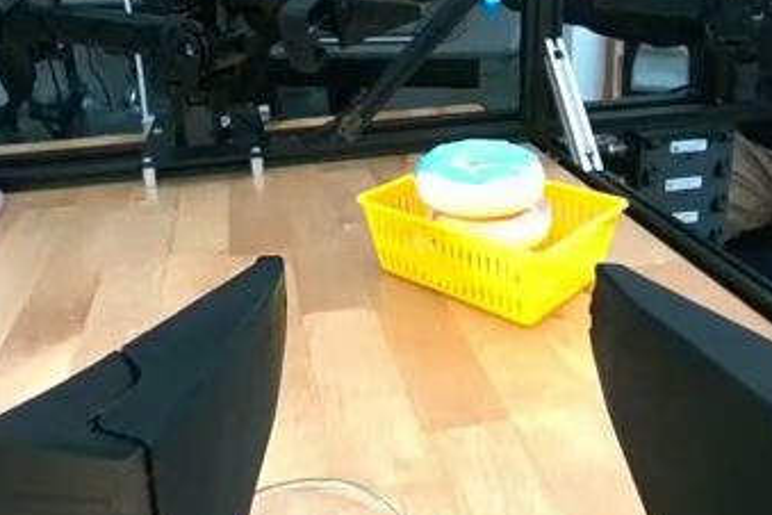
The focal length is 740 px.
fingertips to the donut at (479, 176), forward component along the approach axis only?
33.6 centimetres.
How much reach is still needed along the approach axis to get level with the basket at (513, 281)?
29.8 centimetres.
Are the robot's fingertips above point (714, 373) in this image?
Yes.
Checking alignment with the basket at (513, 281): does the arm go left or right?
Right.
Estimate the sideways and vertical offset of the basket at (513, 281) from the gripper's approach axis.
7.7 centimetres right; 16.3 centimetres down.
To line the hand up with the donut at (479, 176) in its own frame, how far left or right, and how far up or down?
5.9 centimetres right; 11.0 centimetres down.
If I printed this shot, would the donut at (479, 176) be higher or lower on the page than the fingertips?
Higher.
